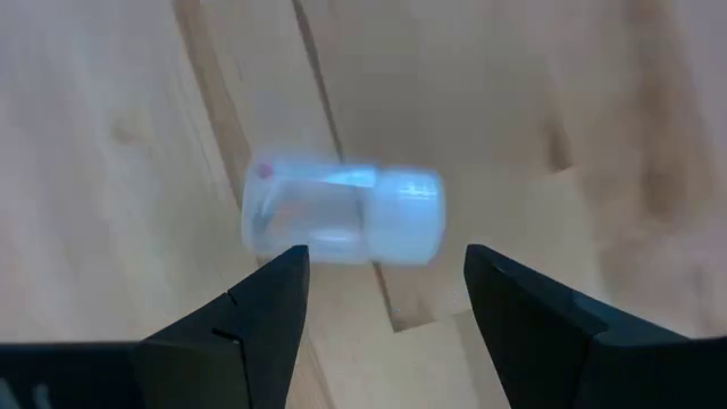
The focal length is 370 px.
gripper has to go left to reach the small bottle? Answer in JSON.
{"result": true}
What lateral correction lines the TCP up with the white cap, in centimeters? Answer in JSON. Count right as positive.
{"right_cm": 0.6}
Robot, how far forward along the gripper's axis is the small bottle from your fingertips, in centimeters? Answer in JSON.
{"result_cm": 4.1}
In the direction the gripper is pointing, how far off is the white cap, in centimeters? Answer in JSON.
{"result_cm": 4.2}
